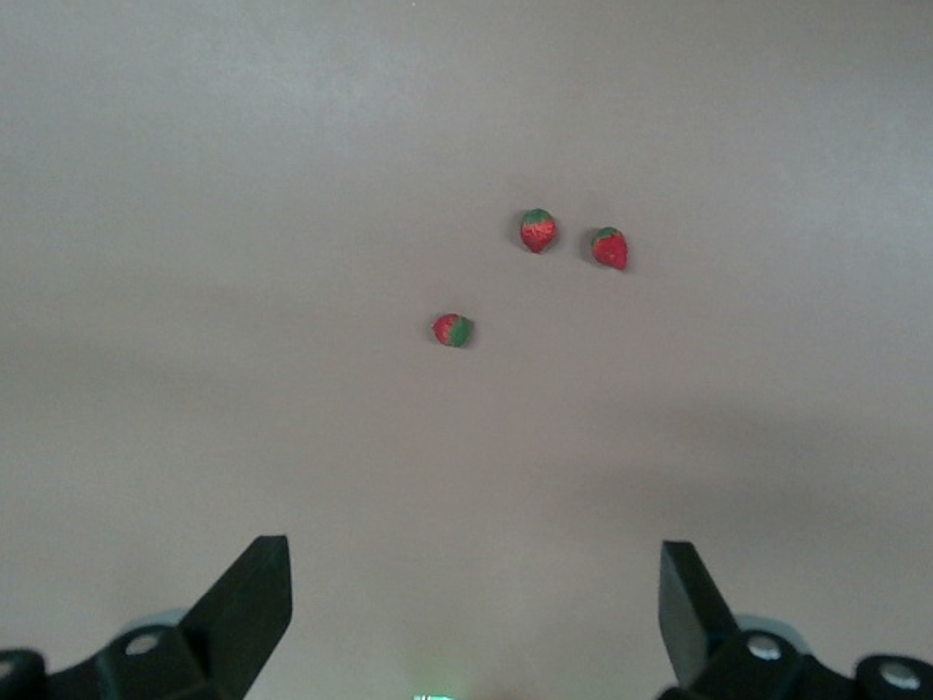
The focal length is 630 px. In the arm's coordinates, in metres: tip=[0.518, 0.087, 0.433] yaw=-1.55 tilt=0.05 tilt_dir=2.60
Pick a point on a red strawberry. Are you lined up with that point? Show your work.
Red strawberry: at (539, 228)
Going straight down, the gripper lands at: (519, 314)
Error right in the image ≈ 0.020 m
Error up in the image ≈ 0.081 m
Image right, in the arm's axes = (cos(yaw), sin(yaw)) = (cos(-1.55), sin(-1.55)) = (0.021, -1.000)
Image up, in the arm's axes = (-sin(yaw), cos(yaw)) = (1.000, 0.021)
Move = error right * image right + error up * image up = 0.020 * (0.021, -1.000) + 0.081 * (1.000, 0.021) = (0.081, -0.018) m
Target = tip + move = (0.518, 0.087) + (0.081, -0.018) = (0.599, 0.069) m
Length of the move = sqrt(0.081^2 + (-0.018)^2) = 0.083 m
Lined up (within 0.02 m)? 0.083 >= 0.02, so no
